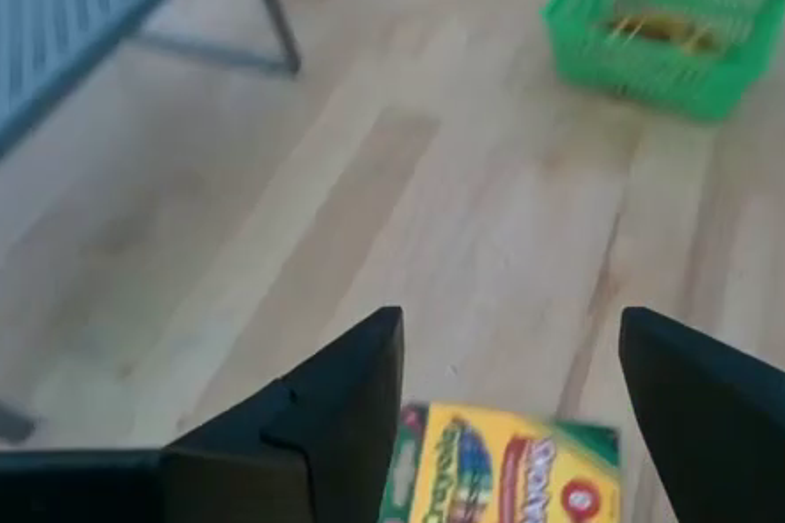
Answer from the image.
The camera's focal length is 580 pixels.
Per the wrist feed, pointing the jaws at the yellow crayon pack at pixel x=502, y=476 needs a move down.
Moving straight along its axis, the tool tip reaches the level of the yellow crayon pack at pixel x=502, y=476 after 12.6 centimeters.
